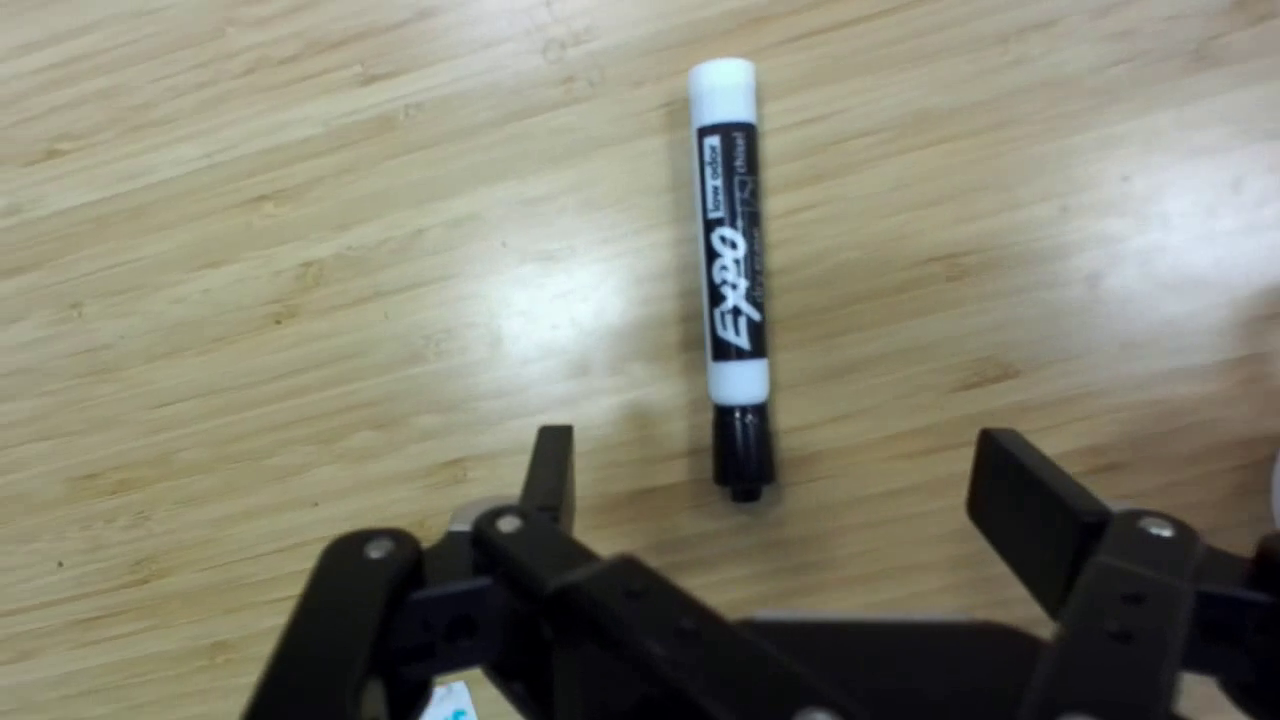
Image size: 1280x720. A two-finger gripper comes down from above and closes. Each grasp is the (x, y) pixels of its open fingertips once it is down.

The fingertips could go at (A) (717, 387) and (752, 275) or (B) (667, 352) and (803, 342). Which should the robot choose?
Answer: B

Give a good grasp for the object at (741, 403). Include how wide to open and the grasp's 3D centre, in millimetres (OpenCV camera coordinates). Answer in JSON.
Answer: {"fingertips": [[665, 294], [801, 284]], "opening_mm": 39, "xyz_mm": [26, -21, 210]}

